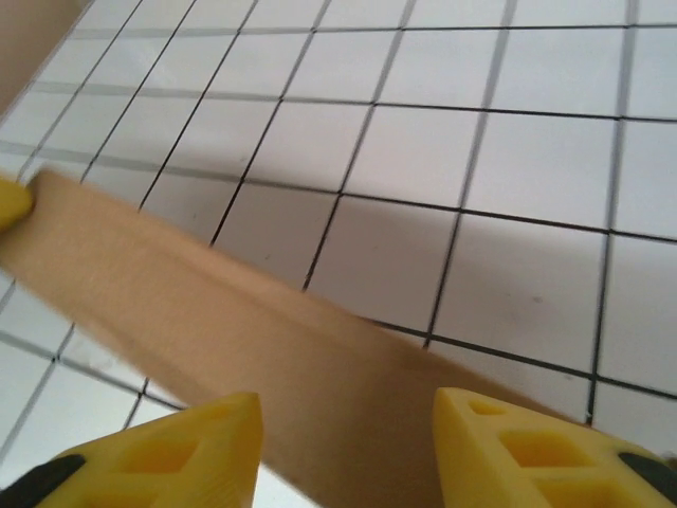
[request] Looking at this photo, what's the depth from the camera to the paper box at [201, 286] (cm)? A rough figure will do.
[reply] ~15 centimetres
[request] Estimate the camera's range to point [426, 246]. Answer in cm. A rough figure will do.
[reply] ~31 centimetres
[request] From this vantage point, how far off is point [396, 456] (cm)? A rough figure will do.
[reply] ~12 centimetres
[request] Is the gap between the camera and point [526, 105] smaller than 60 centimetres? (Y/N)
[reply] Y
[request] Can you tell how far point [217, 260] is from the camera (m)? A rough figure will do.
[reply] ~0.16 metres
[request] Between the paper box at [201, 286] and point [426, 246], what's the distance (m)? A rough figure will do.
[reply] ~0.20 metres
